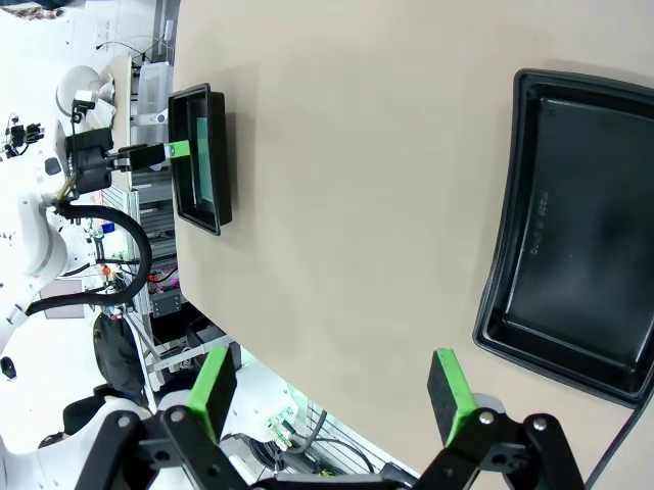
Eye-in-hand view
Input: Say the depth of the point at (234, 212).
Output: It's 495 mm away.
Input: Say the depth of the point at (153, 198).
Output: It's 1546 mm away.
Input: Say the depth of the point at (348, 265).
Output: It's 362 mm away.
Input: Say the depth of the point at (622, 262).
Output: It's 184 mm away.
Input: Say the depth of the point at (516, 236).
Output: It's 222 mm away.
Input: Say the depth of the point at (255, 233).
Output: It's 466 mm away.
